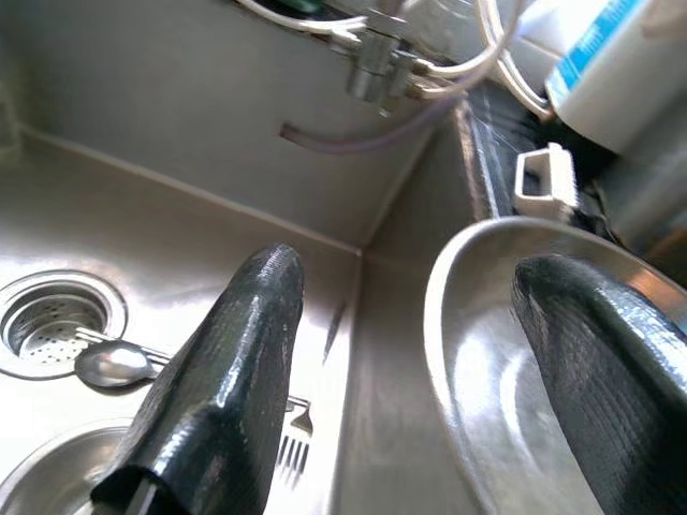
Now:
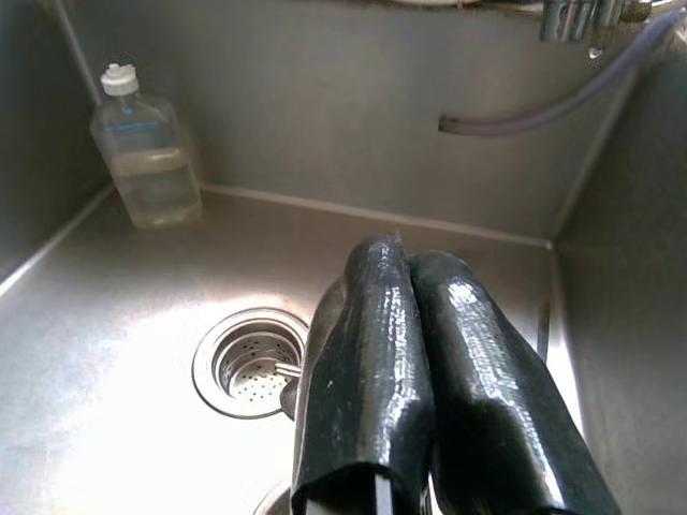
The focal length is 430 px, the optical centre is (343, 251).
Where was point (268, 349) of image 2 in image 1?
[74, 312]
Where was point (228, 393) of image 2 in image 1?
[17, 353]
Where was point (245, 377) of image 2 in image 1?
[41, 338]
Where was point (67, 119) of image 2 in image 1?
out of view
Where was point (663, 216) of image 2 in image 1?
[420, 246]
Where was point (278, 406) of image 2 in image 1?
[71, 369]
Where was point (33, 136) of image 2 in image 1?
out of view
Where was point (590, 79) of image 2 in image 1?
[401, 126]
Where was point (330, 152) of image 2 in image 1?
[174, 130]
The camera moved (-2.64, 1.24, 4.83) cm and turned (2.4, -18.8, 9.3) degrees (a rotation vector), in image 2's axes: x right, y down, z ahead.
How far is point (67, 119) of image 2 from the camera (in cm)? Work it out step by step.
In image 1: out of view, so can't triangulate
Estimated depth ≈ 44.6 cm
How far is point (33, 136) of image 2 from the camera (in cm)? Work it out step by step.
In image 1: out of view, so can't triangulate
Estimated depth ≈ 41.3 cm
